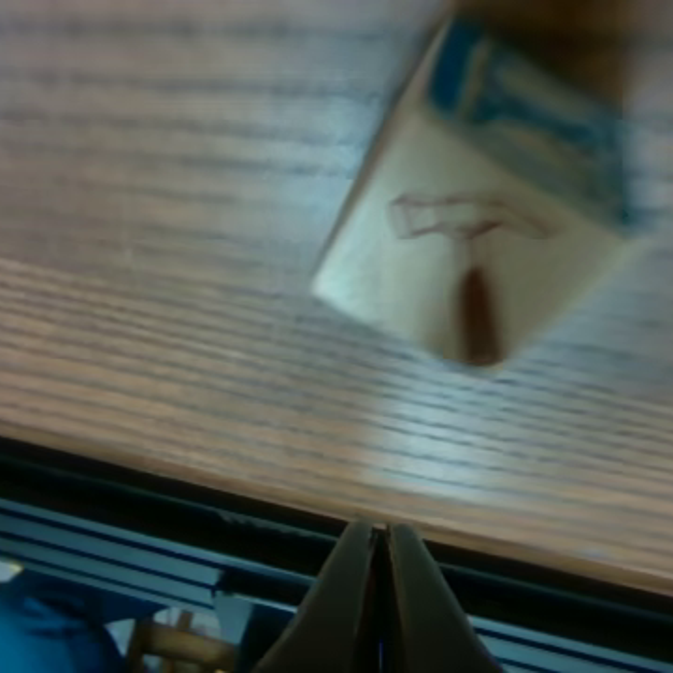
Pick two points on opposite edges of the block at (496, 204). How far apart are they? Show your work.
Real size ≈ 4.0 cm
Edge pixels: (417, 344), (565, 84)
Apparent size = √((565 - 417)² + (344 - 84)²) = 299 px
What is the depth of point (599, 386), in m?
0.124
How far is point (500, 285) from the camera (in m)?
0.072
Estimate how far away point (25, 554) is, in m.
0.221
